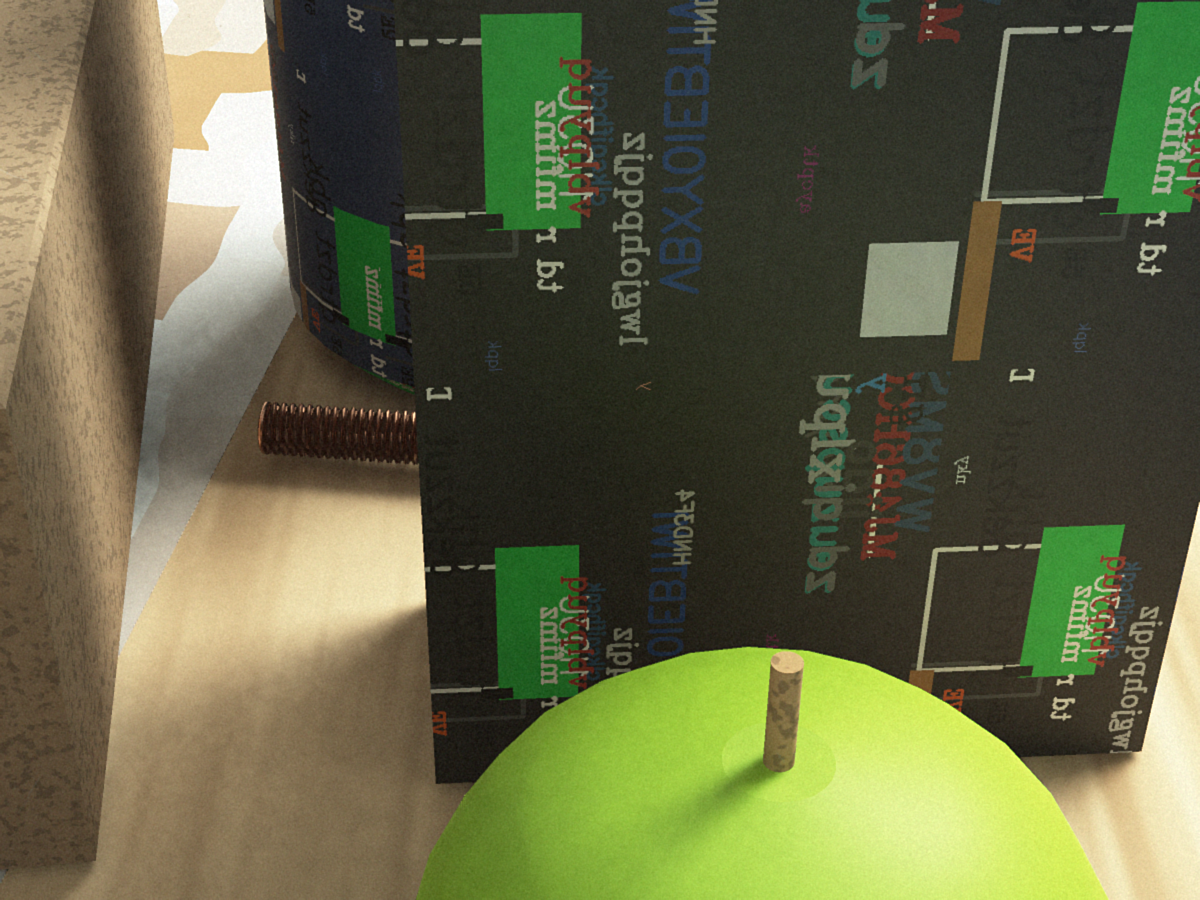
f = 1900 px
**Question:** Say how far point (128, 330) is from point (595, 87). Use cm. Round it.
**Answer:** 12 cm.

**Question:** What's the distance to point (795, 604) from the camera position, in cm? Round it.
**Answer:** 21 cm.

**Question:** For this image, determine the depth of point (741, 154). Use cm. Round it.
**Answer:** 18 cm.

